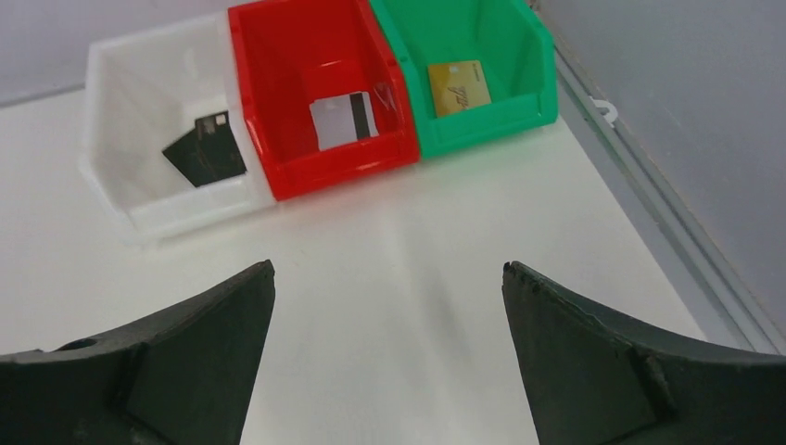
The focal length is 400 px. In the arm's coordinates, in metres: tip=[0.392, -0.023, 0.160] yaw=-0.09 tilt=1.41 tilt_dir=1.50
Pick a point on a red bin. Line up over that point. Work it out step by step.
Red bin: at (279, 57)
Going straight down, the gripper lands at: (404, 354)
Gap right in the picture ≈ -0.117 m
Gap up in the picture ≈ 0.274 m
Picture right, in the arm's axes = (cos(yaw), sin(yaw)) = (cos(-0.09), sin(-0.09)) = (0.996, -0.090)
Picture up, in the arm's axes = (-sin(yaw), cos(yaw)) = (0.090, 0.996)
Move = gap right * picture right + gap up * picture up = -0.117 * (0.996, -0.090) + 0.274 * (0.090, 0.996) = (-0.092, 0.283) m
New position = tip + move = (0.392, -0.023) + (-0.092, 0.283) = (0.300, 0.260) m
Distance to move = sqrt((-0.092)^2 + 0.283^2) = 0.298 m
Lined up to begin with (within 0.02 m)? 0.298 >= 0.02, so no
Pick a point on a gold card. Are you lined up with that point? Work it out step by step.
Gold card: at (457, 87)
Going straight down, the gripper lands at: (404, 354)
Gap right in the picture ≈ 0.054 m
Gap up in the picture ≈ 0.247 m
Picture right, in the arm's axes = (cos(yaw), sin(yaw)) = (cos(-0.09), sin(-0.09)) = (0.996, -0.090)
Picture up, in the arm's axes = (-sin(yaw), cos(yaw)) = (0.090, 0.996)
Move = gap right * picture right + gap up * picture up = 0.054 * (0.996, -0.090) + 0.247 * (0.090, 0.996) = (0.076, 0.241) m
New position = tip + move = (0.392, -0.023) + (0.076, 0.241) = (0.468, 0.218) m
Distance to move = sqrt(0.076^2 + 0.241^2) = 0.253 m
Lined up (within 0.02 m)? 0.253 >= 0.02, so no
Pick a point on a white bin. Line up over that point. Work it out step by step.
White bin: at (121, 84)
Going straight down, the gripper lands at: (404, 354)
Gap right in the picture ≈ -0.248 m
Gap up in the picture ≈ 0.225 m
Picture right, in the arm's axes = (cos(yaw), sin(yaw)) = (cos(-0.09), sin(-0.09)) = (0.996, -0.090)
Picture up, in the arm's axes = (-sin(yaw), cos(yaw)) = (0.090, 0.996)
Move = gap right * picture right + gap up * picture up = -0.248 * (0.996, -0.090) + 0.225 * (0.090, 0.996) = (-0.227, 0.246) m
New position = tip + move = (0.392, -0.023) + (-0.227, 0.246) = (0.165, 0.223) m
Distance to move = sqrt((-0.227)^2 + 0.246^2) = 0.335 m
Lined up to begin with (within 0.02 m)? 0.335 >= 0.02, so no
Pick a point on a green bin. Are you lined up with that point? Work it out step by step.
Green bin: at (520, 46)
Going straight down, the gripper lands at: (404, 354)
Gap right in the picture ≈ 0.104 m
Gap up in the picture ≈ 0.239 m
Picture right, in the arm's axes = (cos(yaw), sin(yaw)) = (cos(-0.09), sin(-0.09)) = (0.996, -0.090)
Picture up, in the arm's axes = (-sin(yaw), cos(yaw)) = (0.090, 0.996)
Move = gap right * picture right + gap up * picture up = 0.104 * (0.996, -0.090) + 0.239 * (0.090, 0.996) = (0.125, 0.229) m
New position = tip + move = (0.392, -0.023) + (0.125, 0.229) = (0.517, 0.206) m
Distance to move = sqrt(0.125^2 + 0.229^2) = 0.261 m
Lined up (within 0.02 m)? 0.261 >= 0.02, so no
